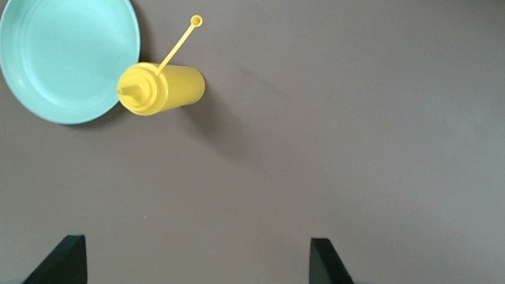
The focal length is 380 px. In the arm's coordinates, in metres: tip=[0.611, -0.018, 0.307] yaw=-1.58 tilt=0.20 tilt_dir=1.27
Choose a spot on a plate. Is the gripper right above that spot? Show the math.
Plate: pixel (69, 36)
Spot straight below the gripper: (262, 141)
Offset right in the image ≈ -0.251 m
Offset up in the image ≈ 0.133 m
Image right, in the arm's axes = (cos(yaw), sin(yaw)) = (cos(-1.58), sin(-1.58)) = (-0.009, -1.000)
Image up, in the arm's axes = (-sin(yaw), cos(yaw)) = (1.000, -0.009)
Move = offset right × image right + offset up × image up = -0.251 × (-0.009, -1.000) + 0.133 × (1.000, -0.009) = (0.135, 0.250) m
Goal = tip + move = (0.611, -0.018) + (0.135, 0.250) = (0.746, 0.232) m
Distance to move = √(0.135² + 0.250²) = 0.284 m
Lined up (within 0.02 m)? 0.284 ≥ 0.02, so no
